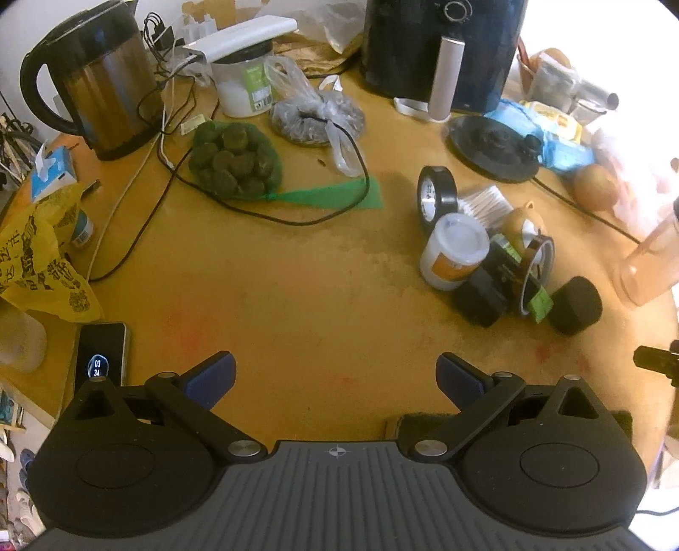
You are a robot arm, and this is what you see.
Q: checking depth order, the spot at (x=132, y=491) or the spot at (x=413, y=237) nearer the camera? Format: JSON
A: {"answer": "spot at (x=132, y=491)"}
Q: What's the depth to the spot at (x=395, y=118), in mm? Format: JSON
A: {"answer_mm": 439}
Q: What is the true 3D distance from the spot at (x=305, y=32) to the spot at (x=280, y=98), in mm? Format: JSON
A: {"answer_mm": 192}
